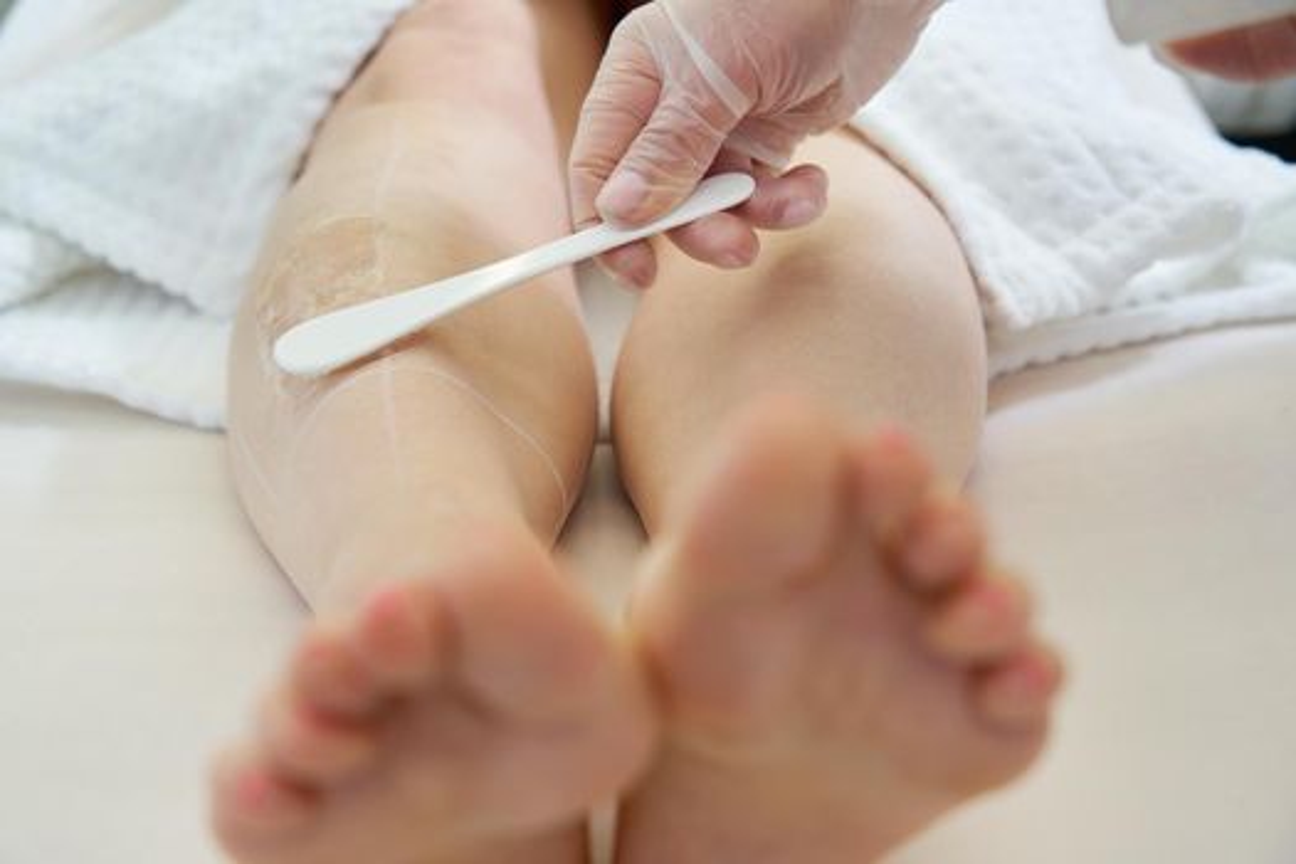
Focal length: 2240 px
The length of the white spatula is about 0.155 m.
